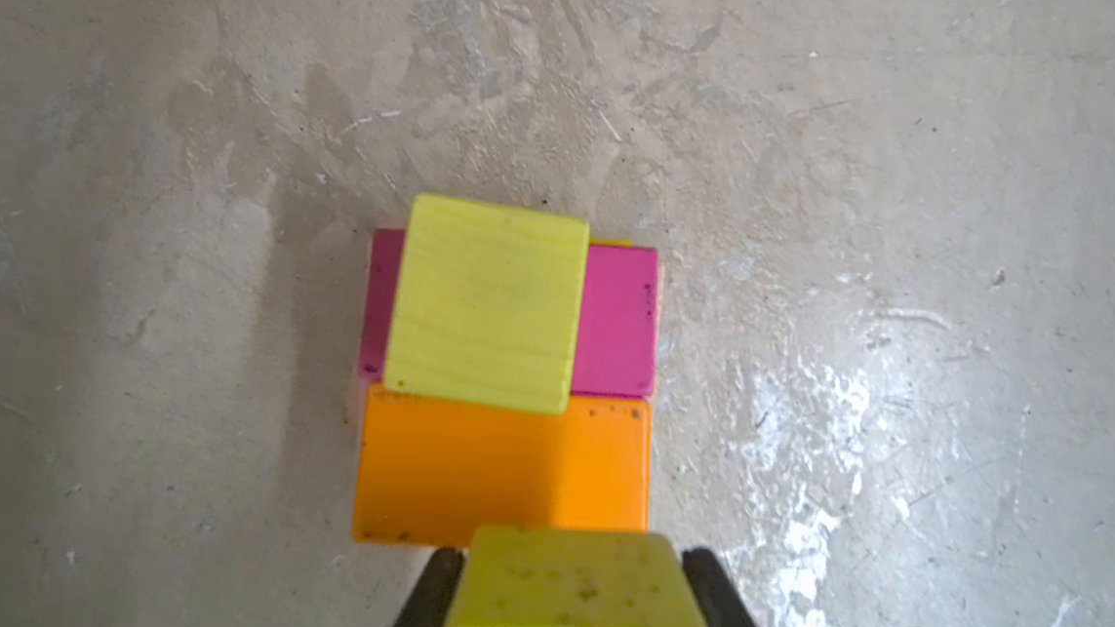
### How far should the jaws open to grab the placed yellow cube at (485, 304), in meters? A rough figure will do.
0.03

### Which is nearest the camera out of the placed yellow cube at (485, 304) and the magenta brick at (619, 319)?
placed yellow cube

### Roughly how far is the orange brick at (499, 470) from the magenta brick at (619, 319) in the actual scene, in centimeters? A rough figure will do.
4

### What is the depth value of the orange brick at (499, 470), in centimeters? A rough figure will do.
13

